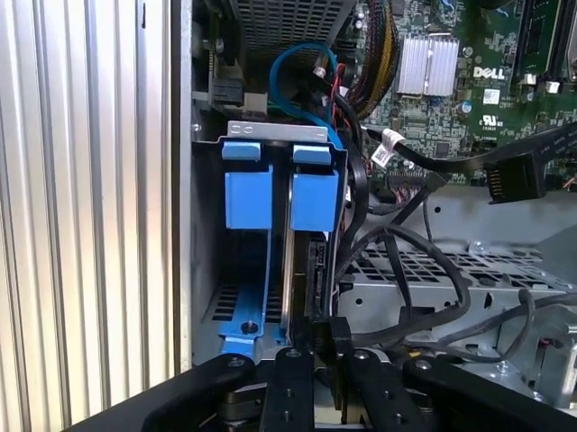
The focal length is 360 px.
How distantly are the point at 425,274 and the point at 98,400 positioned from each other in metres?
0.333

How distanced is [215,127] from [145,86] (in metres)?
0.157

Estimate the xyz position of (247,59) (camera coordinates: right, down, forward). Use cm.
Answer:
(-2.5, -9.5, 21.1)

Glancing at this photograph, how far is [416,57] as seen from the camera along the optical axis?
271 mm

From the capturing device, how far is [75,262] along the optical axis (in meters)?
0.321

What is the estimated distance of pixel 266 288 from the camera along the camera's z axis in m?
0.212

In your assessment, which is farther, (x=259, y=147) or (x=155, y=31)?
(x=155, y=31)

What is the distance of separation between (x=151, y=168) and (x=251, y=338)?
7.30 inches

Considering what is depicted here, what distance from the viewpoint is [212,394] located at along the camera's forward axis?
0.319 ft

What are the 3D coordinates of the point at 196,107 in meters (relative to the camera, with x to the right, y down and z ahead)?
(-0.040, -0.049, 0.155)

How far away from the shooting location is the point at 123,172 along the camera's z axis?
0.308m

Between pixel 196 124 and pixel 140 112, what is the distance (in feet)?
0.584

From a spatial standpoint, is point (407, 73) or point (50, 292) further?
point (50, 292)

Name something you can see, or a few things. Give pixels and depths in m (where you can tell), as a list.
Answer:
- disk wire (331, 336)
- free connector (514, 180): 0.109 m
- perforated cage (433, 271): 0.267 m

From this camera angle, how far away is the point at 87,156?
0.996ft

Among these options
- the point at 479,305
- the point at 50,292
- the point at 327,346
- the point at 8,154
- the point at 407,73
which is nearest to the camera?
the point at 327,346

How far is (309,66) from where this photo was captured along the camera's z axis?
217 mm

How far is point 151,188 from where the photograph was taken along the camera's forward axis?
312mm
